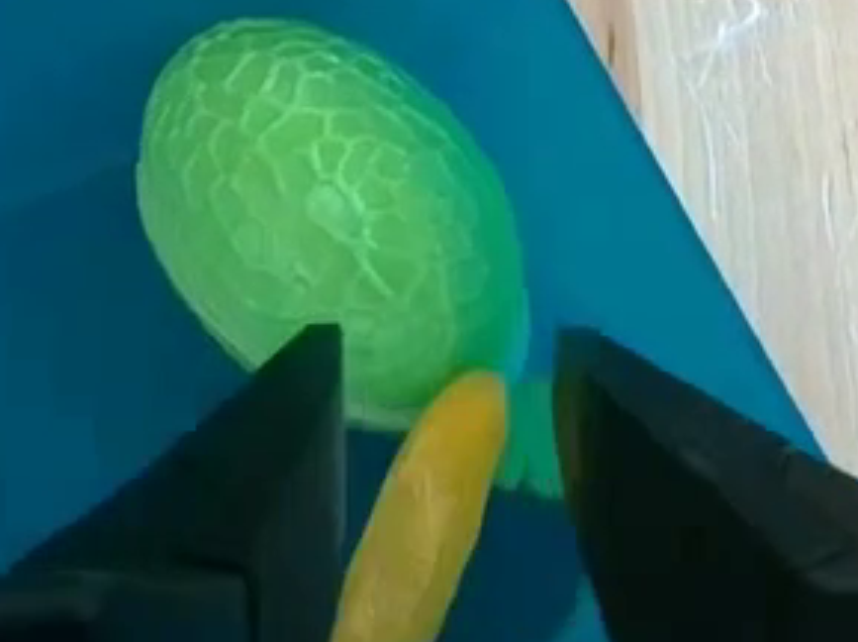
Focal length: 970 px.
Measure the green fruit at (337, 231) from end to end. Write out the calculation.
Real size ≈ 6.3 cm
Endpoints: (190, 40), (449, 377)
Size in the image = √((449 − 190)² + (377 − 40)²) = 425 px
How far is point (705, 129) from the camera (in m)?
0.19
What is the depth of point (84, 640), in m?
0.04
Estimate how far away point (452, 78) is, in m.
0.14
